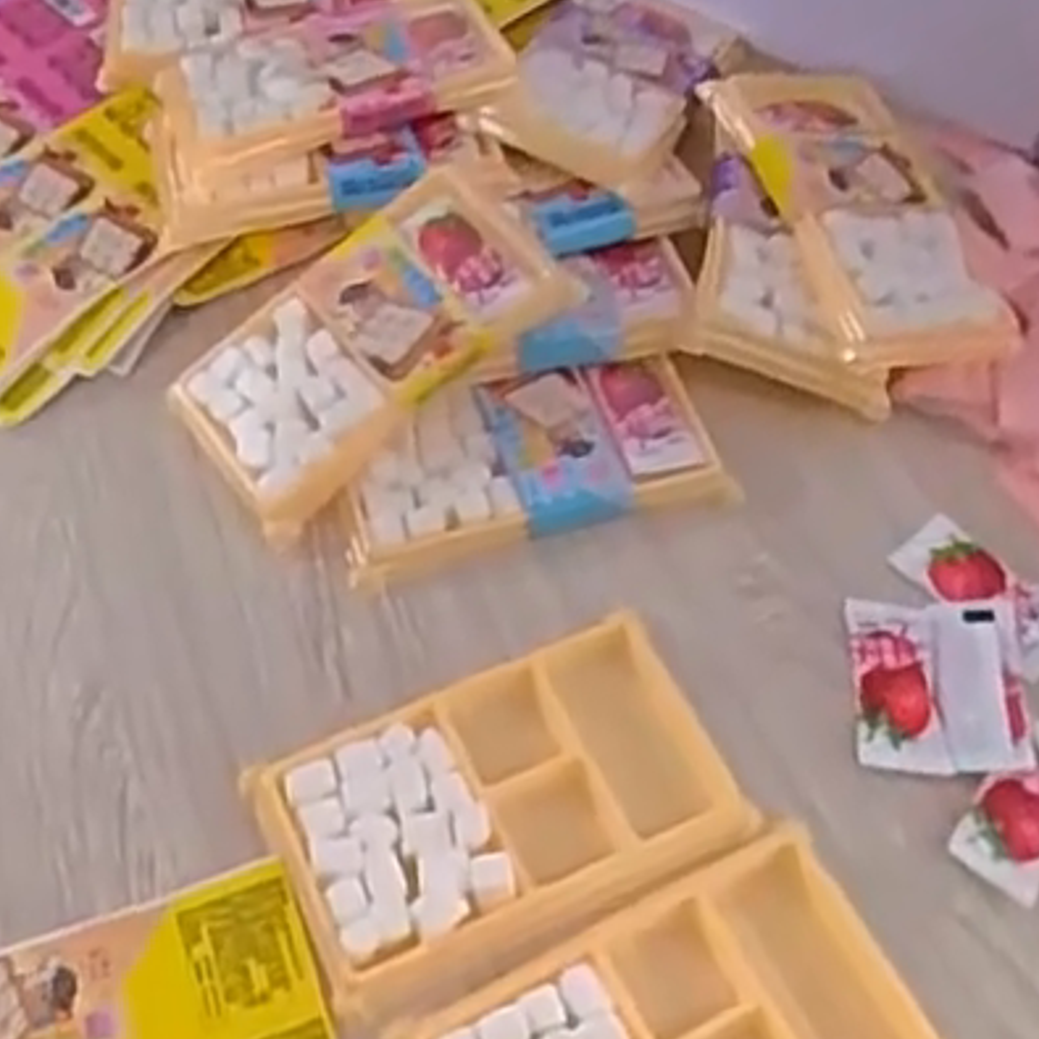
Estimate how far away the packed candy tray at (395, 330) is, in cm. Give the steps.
Endpoints: (218, 470), (515, 213)
Physical size ~ 13.7 cm
Apparent size = sqrt((515 - 218)**2 + (470 - 213)**2) = 393 px
Focal length ~ 1490 px
Distance from the camera = focal length * physical size / apparent size = 1490 * 13.7 / 393 = 51.9 cm
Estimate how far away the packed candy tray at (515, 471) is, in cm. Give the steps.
Endpoints: (344, 508), (699, 414)
Physical size ~ 12.6 cm
Apparent size = sqrt((699 - 344)**2 + (508 - 414)**2) = 367 px
Distance from the camera = focal length * physical size / apparent size = 1490 * 12.6 / 367 = 51.2 cm
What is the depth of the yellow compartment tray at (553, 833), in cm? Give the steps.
Endpoints: (298, 905), (705, 730)
Physical size ~ 13.0 cm
Apparent size = sqrt((705 - 298)**2 + (905 - 730)**2) = 443 px
Distance from the camera = focal length * physical size / apparent size = 1490 * 13.0 / 443 = 43.7 cm
